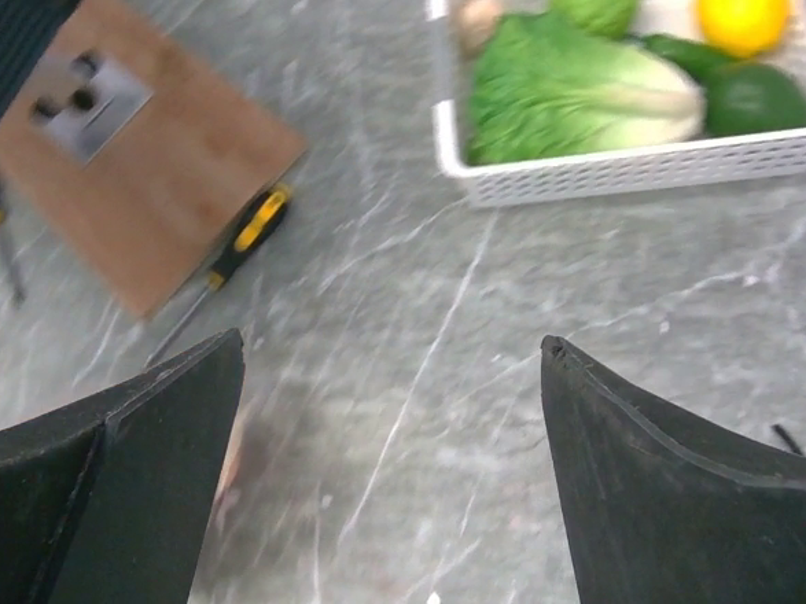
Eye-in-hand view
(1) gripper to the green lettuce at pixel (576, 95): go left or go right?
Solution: right
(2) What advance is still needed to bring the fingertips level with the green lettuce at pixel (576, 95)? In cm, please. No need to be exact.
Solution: 29
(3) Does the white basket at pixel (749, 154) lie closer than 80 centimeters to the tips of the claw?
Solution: yes
